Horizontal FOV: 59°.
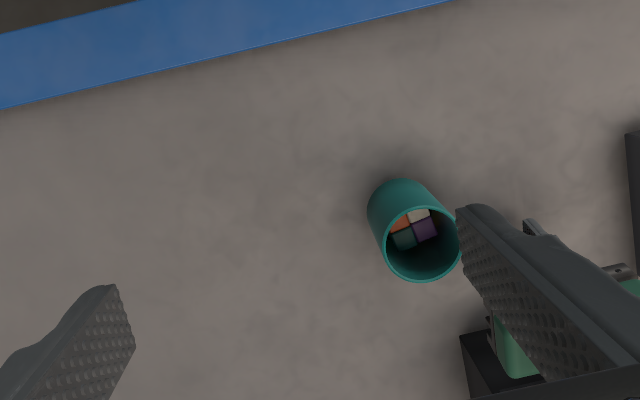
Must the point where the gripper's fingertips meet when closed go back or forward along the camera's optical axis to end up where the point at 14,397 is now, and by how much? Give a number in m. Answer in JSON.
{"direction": "back", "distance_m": 0.062}

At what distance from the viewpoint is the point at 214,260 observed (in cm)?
55.2

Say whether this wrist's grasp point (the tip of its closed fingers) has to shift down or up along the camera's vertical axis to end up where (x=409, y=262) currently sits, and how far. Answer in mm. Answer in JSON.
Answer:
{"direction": "down", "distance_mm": 29}

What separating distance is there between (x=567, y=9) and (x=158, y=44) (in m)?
0.364

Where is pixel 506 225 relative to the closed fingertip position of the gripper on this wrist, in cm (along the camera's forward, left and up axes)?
(-2.7, -6.1, 1.9)

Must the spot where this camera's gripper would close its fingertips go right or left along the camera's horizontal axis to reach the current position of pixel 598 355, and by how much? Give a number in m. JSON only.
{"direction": "right", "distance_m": 0.056}

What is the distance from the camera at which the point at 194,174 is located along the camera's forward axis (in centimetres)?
52.9

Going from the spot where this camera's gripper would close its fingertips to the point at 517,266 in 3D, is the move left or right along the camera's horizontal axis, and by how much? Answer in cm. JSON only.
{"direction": "right", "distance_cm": 5.5}

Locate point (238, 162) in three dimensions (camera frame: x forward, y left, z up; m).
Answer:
(0.528, 0.077, 0.035)

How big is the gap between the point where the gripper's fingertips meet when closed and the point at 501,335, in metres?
0.267

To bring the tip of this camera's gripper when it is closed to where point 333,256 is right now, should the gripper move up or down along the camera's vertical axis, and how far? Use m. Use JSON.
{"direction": "down", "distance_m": 0.030}

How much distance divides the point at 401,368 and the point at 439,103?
0.908 feet

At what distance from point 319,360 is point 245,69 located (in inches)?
11.90

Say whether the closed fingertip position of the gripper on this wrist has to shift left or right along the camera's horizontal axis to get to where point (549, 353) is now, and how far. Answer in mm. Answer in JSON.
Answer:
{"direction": "right", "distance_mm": 58}

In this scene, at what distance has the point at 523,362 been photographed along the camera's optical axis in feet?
1.319

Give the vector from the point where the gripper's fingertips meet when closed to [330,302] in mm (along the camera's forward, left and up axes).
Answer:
(385, -20, -78)

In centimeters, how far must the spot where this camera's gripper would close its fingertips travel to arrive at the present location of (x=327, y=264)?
37.7

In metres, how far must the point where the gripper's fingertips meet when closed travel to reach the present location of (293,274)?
0.379

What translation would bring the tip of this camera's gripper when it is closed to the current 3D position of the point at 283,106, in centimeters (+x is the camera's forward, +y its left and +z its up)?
(33.3, 2.5, 11.2)

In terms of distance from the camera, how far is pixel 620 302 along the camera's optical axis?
0.106 m
